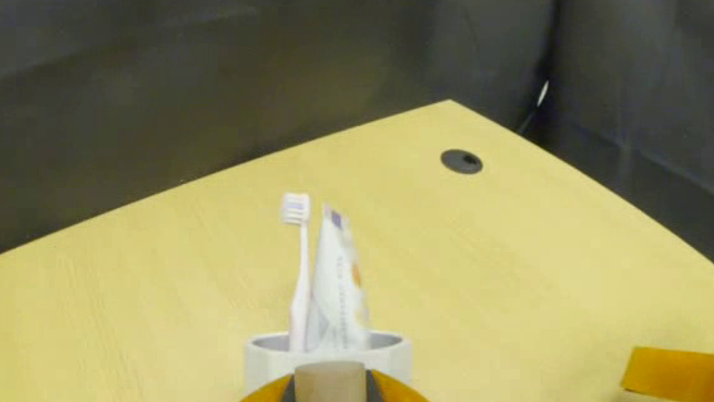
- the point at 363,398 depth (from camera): 110 millimeters
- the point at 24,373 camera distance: 233 millimeters
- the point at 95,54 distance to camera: 297 millimeters
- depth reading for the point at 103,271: 343 millimeters
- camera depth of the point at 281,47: 411 millimeters
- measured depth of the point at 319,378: 117 millimeters
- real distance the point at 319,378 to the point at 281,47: 399 millimeters
